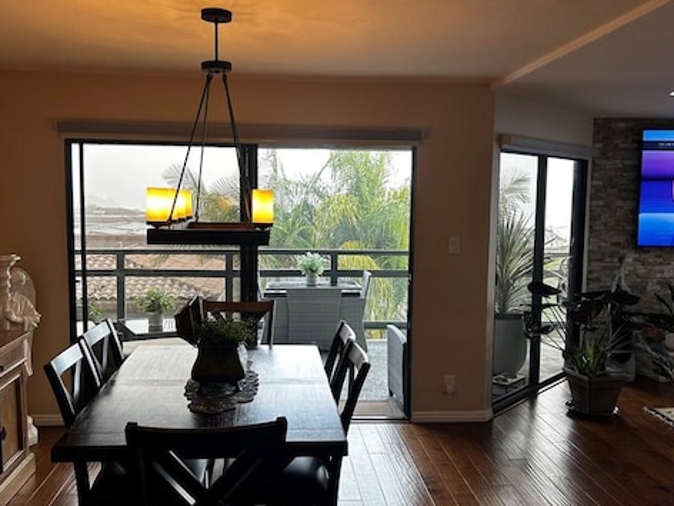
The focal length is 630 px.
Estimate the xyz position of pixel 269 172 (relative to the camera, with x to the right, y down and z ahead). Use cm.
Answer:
(-50, -59, 457)

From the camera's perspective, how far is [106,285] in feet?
14.6

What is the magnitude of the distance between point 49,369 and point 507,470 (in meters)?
2.62

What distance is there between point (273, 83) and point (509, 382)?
297 centimetres

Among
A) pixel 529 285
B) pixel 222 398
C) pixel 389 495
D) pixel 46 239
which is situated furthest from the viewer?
pixel 529 285

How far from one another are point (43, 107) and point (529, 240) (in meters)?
3.75

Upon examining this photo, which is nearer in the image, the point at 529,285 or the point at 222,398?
the point at 222,398

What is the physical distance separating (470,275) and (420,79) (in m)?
1.41

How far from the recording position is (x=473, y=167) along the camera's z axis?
14.7ft

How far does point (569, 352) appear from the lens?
4781mm

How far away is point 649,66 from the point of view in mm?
3630

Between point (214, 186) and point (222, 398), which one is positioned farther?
point (214, 186)

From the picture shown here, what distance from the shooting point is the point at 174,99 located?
4.24m

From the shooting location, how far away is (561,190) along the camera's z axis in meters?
5.47

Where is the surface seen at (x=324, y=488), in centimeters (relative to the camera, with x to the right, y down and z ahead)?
(-5, 92, 243)

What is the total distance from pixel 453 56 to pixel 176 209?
1.87 m

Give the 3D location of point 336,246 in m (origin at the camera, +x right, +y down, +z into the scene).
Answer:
(-0.01, -0.05, 5.28)

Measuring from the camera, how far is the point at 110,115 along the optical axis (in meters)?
4.19

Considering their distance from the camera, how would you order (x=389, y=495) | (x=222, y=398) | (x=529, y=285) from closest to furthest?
1. (x=222, y=398)
2. (x=389, y=495)
3. (x=529, y=285)

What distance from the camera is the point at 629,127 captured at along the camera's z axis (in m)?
5.75

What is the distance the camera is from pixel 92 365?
2805 mm

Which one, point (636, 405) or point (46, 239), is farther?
point (636, 405)

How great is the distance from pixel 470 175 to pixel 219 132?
1782 mm
